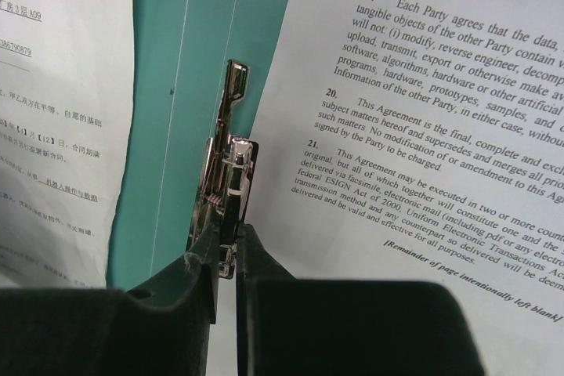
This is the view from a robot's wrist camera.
Should the end effector go left or right so it's aligned with the teal folder?

Left.

Suppose you drive the end effector forward by 0.04m. Would you still come up short of the metal clip?

No.

From the camera, how far is the teal folder?

0.142m.

